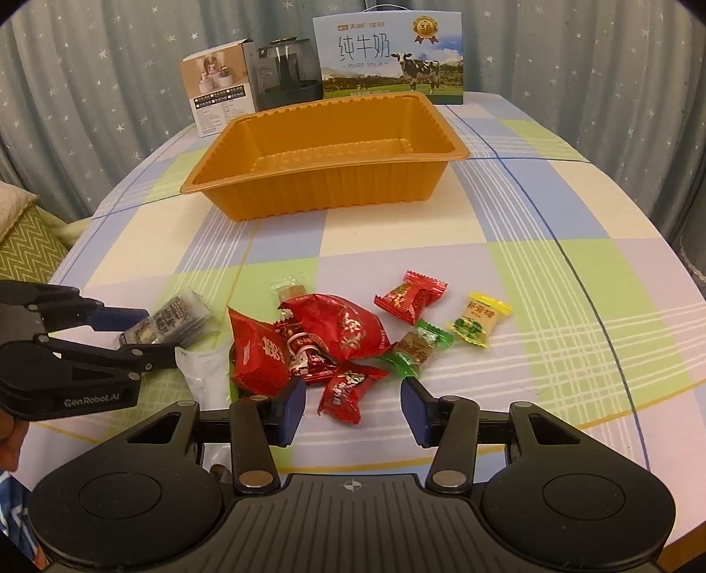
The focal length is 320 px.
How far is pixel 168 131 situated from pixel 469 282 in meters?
0.984

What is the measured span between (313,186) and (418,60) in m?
0.431

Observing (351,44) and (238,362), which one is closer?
(238,362)

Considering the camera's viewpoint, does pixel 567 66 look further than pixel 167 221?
Yes

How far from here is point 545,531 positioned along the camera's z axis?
0.123ft

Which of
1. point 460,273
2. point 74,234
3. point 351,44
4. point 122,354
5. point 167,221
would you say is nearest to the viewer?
point 122,354

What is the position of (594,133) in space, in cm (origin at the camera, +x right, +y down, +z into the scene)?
(81.0, -57.4, 76.5)

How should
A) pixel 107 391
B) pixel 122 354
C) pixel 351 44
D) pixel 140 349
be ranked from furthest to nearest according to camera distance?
pixel 351 44 > pixel 140 349 > pixel 122 354 > pixel 107 391

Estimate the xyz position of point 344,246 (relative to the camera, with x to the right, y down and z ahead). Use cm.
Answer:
(-0.7, -5.2, 28.7)

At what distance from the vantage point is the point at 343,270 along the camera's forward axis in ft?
0.875

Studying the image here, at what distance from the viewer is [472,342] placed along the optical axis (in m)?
0.207

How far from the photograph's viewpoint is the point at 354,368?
191 mm

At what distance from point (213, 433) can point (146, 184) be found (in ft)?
1.814

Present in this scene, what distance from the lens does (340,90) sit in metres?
0.538

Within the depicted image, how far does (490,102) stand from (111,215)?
76.4 cm

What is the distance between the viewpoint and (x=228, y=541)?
0.039 meters

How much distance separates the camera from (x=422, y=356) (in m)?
0.189

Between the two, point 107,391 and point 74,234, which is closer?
point 107,391

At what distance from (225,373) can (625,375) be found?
0.885ft

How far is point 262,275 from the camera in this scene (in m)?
0.273

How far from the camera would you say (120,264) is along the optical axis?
32.0cm

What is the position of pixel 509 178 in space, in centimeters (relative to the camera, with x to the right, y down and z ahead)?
(18.9, -15.2, 34.3)

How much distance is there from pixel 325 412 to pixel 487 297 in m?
0.135
